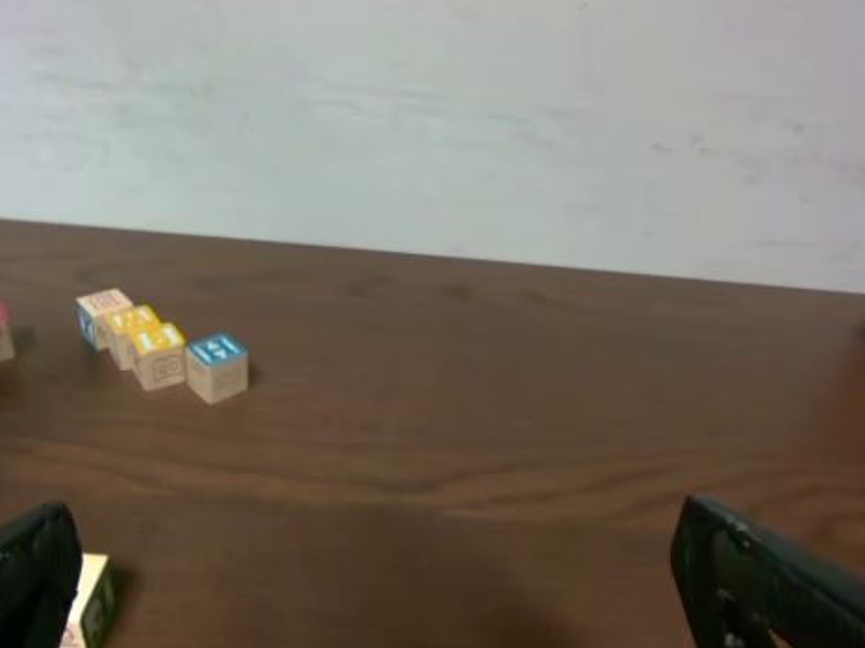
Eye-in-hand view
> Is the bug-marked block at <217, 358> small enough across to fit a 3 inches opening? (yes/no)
yes
